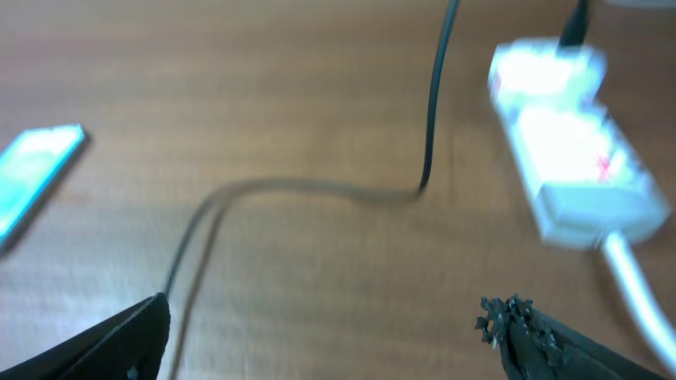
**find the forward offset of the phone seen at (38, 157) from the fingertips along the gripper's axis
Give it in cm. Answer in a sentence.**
Ignoring sideways offset, the phone seen at (38, 157) is ahead of the fingertips along the gripper's pointing direction by 21.9 cm.

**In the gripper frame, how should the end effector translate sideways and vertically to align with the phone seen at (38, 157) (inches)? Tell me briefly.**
The gripper should go 10.7 in left and 1.2 in down.

